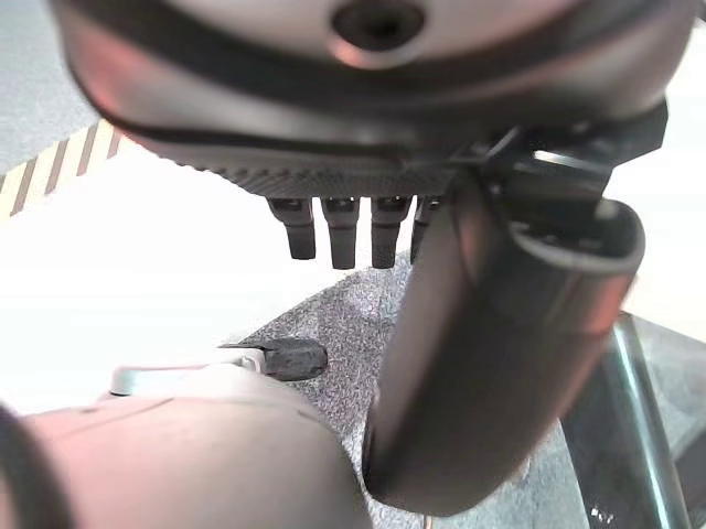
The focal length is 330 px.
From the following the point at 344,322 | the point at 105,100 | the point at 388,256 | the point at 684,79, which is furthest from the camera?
the point at 344,322

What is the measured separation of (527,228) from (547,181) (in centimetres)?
1.2

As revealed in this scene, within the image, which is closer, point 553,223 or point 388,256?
point 553,223

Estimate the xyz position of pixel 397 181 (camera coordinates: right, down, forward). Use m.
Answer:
(0.006, -0.023, 0.077)

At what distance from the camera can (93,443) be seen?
7.4 cm

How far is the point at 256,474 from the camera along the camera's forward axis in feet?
0.287

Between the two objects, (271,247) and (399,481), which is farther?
(271,247)

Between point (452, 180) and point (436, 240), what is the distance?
1.3cm

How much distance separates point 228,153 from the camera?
65mm

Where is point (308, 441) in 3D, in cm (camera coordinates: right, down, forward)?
(-2.0, 5.3, 10.9)

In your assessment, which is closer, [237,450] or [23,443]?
[23,443]

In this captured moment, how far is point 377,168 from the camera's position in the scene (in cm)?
6.9

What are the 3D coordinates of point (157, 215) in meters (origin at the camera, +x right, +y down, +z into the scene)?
(-0.410, -0.124, 0.640)

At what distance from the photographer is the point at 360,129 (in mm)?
58

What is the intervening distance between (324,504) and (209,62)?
0.109 m

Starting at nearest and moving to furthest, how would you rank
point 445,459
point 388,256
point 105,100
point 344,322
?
point 105,100 → point 445,459 → point 388,256 → point 344,322

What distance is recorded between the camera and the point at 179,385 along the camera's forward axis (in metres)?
0.138

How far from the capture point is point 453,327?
66 millimetres

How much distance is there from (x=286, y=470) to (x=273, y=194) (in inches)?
3.01

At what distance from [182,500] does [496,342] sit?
74 mm

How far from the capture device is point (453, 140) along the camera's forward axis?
0.194ft

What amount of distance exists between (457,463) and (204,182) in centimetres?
71.6

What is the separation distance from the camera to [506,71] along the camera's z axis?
4.9 cm
